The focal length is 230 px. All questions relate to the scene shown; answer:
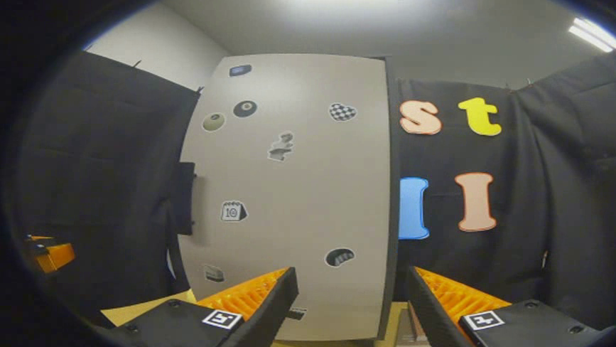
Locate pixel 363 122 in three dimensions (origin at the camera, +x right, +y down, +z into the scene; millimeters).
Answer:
(82, -90, 345)

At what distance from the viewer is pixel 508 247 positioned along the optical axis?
651mm

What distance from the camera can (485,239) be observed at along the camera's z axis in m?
0.709

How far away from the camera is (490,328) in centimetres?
4.7

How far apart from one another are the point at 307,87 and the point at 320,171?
0.527 ft

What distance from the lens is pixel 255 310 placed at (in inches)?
3.61

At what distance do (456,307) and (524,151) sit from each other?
1.016 metres

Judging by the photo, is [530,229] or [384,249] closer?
[384,249]

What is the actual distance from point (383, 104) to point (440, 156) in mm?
612

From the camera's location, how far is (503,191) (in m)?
0.701

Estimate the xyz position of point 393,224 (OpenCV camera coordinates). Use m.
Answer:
(0.127, 0.084, 0.326)

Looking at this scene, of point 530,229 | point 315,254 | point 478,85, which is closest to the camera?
point 315,254

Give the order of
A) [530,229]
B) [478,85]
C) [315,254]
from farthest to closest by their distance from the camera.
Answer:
[478,85]
[530,229]
[315,254]

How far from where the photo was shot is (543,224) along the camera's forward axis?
0.559 metres

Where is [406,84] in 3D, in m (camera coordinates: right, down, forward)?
(0.419, -0.479, 0.933)

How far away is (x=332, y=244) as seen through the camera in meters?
0.324

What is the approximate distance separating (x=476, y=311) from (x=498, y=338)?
0.100 feet

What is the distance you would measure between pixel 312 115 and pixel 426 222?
0.717 metres

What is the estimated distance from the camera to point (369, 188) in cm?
33.0

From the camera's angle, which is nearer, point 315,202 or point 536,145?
point 315,202

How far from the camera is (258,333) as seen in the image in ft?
0.260

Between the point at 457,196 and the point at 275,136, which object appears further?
the point at 457,196
